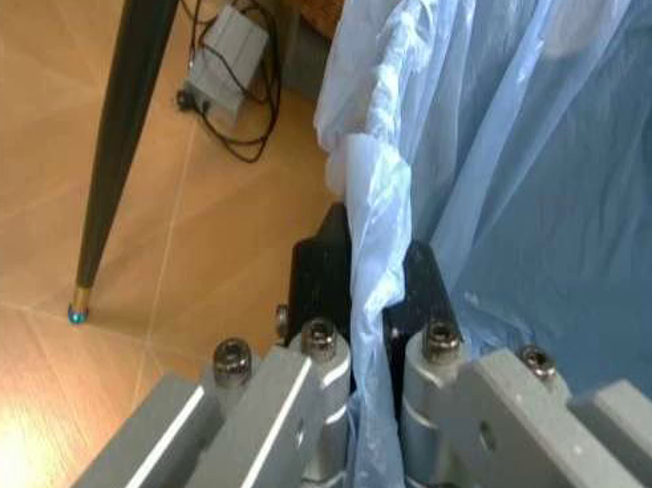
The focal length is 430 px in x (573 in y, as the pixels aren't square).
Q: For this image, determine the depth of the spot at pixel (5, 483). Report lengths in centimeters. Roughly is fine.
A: Approximately 64 centimeters.
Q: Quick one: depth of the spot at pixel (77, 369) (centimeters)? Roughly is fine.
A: Approximately 73 centimeters.
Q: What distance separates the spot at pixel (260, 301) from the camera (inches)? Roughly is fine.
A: Approximately 37 inches.
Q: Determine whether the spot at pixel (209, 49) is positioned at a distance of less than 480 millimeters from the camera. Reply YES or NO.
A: NO.
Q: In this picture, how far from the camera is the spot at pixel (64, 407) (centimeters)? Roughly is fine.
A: Approximately 70 centimeters.
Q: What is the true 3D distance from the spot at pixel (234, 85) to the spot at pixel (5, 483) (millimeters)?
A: Approximately 737 millimeters.
